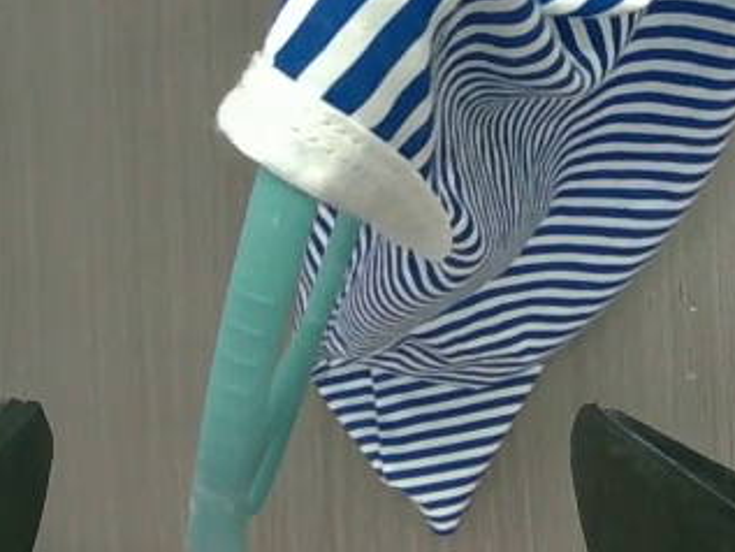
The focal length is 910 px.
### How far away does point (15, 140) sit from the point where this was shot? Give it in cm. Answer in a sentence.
I'd estimate 67.0 centimeters.

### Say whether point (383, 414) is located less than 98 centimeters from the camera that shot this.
yes

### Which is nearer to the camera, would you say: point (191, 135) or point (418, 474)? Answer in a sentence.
It looks like point (418, 474) is nearer.

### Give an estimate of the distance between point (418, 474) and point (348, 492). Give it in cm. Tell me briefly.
About 5.8 centimeters.

